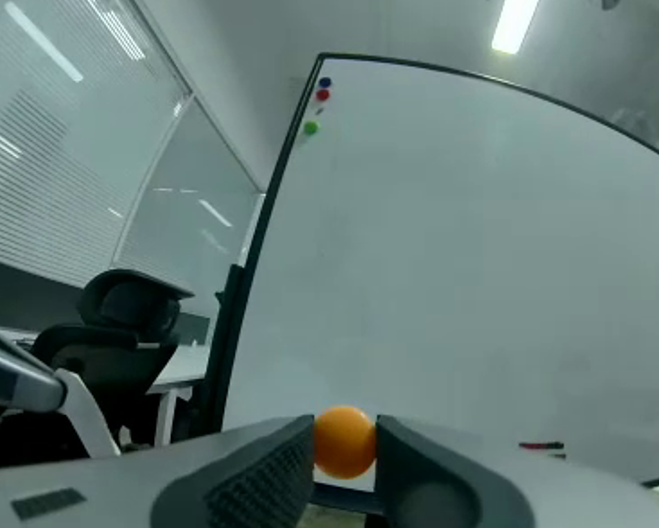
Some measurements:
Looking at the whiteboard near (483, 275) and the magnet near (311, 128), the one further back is the magnet.
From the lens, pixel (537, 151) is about 464 mm away.
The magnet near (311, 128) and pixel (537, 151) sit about 475 mm from each other.
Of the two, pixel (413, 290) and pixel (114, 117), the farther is pixel (114, 117).
